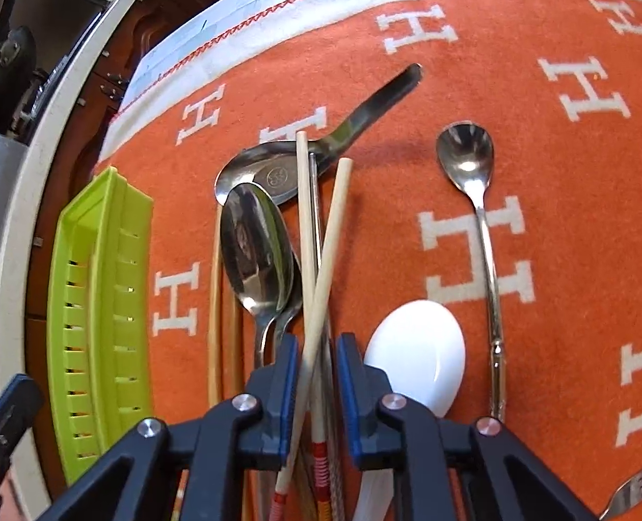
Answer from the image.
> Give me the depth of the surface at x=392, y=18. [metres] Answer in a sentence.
The z-distance from the camera to the surface at x=392, y=18 is 0.158 m.
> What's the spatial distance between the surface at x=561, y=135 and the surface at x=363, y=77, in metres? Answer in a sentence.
A straight line from the surface at x=561, y=135 to the surface at x=363, y=77 would be 0.112 m long.
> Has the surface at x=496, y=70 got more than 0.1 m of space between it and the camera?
Yes
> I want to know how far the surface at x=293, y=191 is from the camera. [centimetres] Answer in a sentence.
The distance between the lens and the surface at x=293, y=191 is 15.2 cm.
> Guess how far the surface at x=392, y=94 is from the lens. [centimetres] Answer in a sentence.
The surface at x=392, y=94 has a depth from the camera of 11.0 cm.
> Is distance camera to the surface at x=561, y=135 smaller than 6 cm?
No
